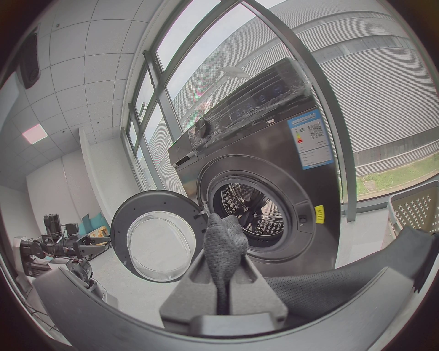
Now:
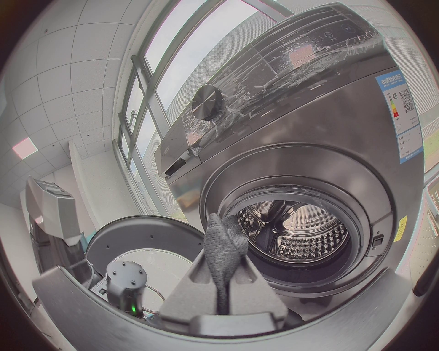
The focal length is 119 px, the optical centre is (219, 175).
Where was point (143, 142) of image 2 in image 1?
[150, 130]
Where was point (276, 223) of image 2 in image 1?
[256, 209]
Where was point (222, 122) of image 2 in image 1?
[209, 140]
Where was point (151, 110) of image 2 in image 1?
[160, 104]
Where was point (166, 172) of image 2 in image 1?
[176, 163]
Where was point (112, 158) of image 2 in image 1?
[119, 145]
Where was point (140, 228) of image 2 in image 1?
[158, 197]
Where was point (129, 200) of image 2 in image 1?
[134, 186]
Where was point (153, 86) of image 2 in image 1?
[164, 82]
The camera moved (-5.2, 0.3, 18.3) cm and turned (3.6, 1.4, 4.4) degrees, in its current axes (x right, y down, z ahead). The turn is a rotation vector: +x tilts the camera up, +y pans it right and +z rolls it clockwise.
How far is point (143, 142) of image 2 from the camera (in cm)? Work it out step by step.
In image 1: (150, 130)
Lens distortion: too large to triangulate
Depth: about 196.4 cm
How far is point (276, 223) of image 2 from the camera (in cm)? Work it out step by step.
In image 1: (256, 209)
Lens distortion: too large to triangulate
Depth: about 52.9 cm
